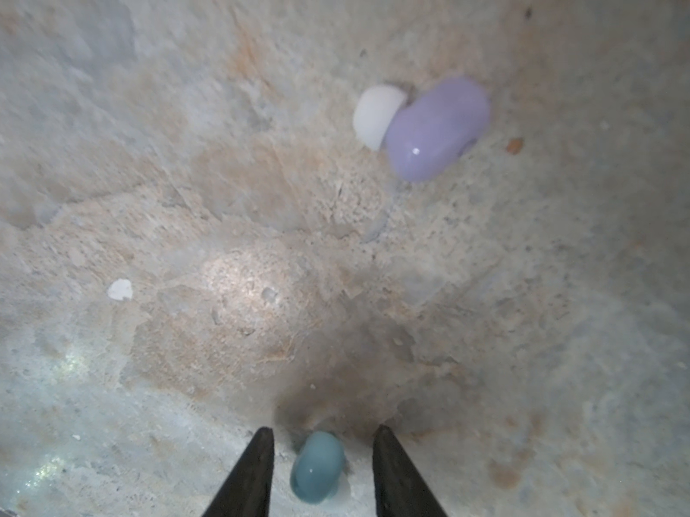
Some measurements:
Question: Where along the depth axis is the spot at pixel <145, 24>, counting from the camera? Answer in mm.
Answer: approximately 71mm

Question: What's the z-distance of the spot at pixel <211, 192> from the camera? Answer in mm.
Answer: approximately 80mm

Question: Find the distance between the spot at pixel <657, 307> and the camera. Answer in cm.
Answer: approximately 8.3cm

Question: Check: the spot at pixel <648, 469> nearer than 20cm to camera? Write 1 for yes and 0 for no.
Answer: 1

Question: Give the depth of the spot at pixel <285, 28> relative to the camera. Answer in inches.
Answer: approximately 2.8in

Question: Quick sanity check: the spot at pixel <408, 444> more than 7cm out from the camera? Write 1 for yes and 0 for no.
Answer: 1

